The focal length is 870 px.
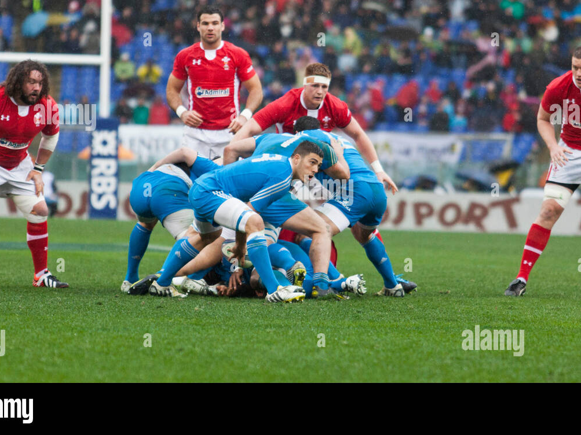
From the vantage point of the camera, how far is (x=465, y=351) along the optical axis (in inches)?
169

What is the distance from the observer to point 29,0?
15475 millimetres

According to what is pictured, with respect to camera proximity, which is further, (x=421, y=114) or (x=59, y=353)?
(x=421, y=114)

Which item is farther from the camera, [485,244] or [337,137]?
[485,244]

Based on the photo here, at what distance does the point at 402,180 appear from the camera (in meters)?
16.2

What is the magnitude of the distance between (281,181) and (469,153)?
11.0 metres

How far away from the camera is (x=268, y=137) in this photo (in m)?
6.91

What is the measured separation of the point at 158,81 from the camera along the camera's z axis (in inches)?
788

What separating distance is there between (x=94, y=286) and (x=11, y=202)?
9693 mm

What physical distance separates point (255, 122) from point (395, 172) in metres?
8.84

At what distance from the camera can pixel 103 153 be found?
15.8 metres

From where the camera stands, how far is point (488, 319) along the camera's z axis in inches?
216

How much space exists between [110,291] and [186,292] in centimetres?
58

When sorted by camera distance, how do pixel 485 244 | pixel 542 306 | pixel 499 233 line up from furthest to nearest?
pixel 499 233, pixel 485 244, pixel 542 306

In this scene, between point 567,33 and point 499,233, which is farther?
point 567,33

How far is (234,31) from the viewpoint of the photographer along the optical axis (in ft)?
69.8

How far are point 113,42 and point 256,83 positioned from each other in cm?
1310

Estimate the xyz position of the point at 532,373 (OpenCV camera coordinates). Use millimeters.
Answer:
(1062, 687, 3776)

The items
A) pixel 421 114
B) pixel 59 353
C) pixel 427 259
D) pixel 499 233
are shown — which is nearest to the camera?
pixel 59 353

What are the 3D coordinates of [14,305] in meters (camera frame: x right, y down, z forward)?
(-1.80, 0.57, 5.74)

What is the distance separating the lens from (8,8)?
1587 centimetres

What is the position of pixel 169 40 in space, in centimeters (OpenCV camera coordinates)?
(-288, -421, 2076)
